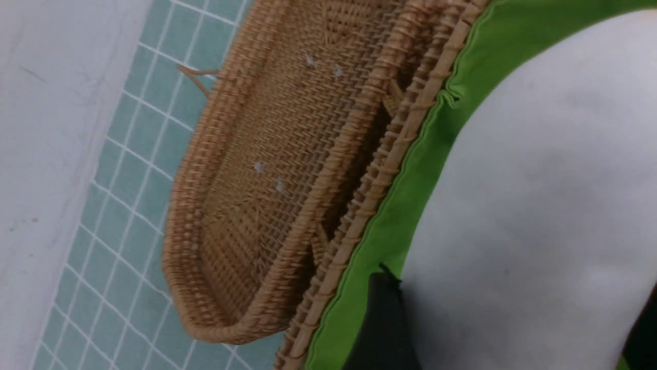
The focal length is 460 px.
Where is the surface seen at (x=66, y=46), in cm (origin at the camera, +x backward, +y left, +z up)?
(-40.0, 22.8, 12.4)

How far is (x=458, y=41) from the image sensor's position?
166 mm

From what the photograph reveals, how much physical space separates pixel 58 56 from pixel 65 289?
239mm

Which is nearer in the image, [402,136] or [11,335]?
[402,136]

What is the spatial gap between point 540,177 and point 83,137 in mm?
463

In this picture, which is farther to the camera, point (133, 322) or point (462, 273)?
point (133, 322)

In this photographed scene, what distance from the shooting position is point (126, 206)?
450 mm

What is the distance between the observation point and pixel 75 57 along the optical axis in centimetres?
41.0

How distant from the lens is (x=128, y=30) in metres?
0.442

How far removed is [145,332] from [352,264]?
0.305m

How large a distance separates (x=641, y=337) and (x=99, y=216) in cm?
47.7

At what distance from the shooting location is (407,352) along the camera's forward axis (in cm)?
7.7

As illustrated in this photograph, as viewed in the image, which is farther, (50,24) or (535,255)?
(50,24)

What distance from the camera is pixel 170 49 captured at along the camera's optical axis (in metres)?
0.440

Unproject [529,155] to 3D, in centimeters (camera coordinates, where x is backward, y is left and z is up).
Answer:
(-8.0, -3.4, 0.6)

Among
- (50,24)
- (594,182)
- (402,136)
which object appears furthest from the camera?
(50,24)

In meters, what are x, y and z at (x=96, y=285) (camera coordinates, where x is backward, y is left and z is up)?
(-0.458, 0.232, -0.094)

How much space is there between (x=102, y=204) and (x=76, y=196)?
0.028 meters

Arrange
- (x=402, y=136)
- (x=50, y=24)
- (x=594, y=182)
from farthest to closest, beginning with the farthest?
(x=50, y=24), (x=402, y=136), (x=594, y=182)

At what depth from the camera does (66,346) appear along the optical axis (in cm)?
48.0

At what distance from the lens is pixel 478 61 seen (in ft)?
0.566

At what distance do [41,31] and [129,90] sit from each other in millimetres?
94

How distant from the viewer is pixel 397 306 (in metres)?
0.092
